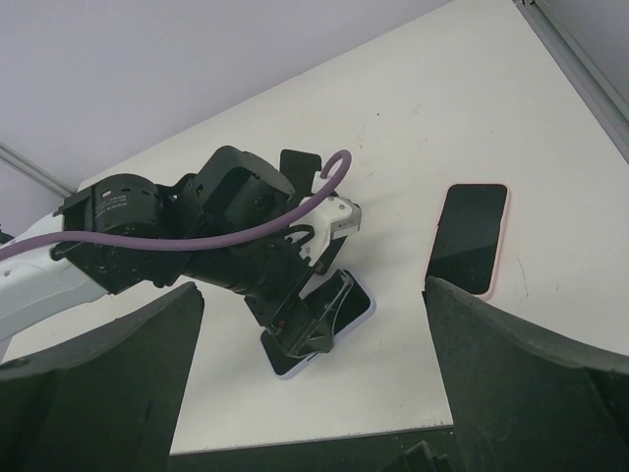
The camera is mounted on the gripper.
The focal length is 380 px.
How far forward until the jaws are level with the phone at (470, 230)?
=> 20.9 cm.
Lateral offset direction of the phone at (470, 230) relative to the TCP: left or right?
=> Right.
